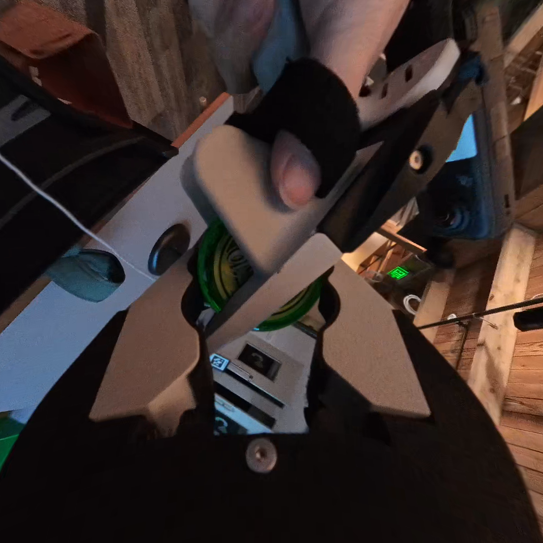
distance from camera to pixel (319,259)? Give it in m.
0.090m
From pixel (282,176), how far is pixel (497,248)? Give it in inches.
177.8in
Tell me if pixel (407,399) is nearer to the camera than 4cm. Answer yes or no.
no
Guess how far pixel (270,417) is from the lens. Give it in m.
4.944m
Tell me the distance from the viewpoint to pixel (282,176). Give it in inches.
3.3in
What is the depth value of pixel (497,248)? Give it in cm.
351.9cm
